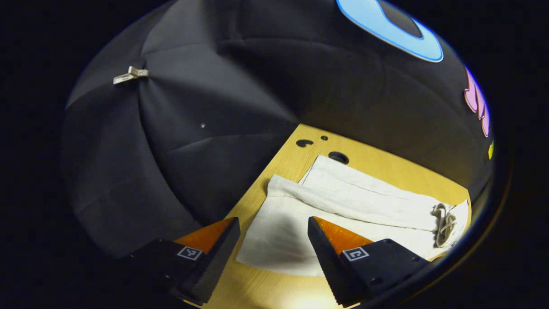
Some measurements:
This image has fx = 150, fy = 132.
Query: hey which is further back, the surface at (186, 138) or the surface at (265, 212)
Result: the surface at (186, 138)
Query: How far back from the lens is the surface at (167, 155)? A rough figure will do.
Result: 37 cm
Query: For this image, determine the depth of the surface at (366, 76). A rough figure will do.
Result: 23 cm
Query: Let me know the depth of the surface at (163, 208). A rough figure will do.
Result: 39 cm
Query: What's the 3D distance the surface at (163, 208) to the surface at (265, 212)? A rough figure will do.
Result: 47 cm
